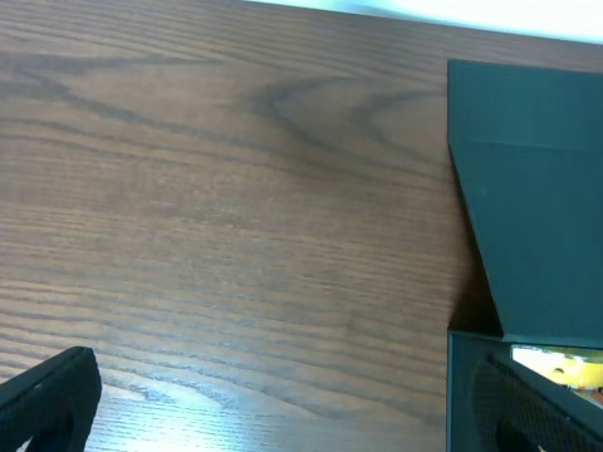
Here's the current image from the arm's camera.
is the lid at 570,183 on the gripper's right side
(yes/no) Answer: yes
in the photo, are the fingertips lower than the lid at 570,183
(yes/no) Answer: yes
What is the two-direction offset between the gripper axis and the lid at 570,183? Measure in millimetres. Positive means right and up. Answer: (241, -44)
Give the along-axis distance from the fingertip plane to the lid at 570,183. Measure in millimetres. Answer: 250
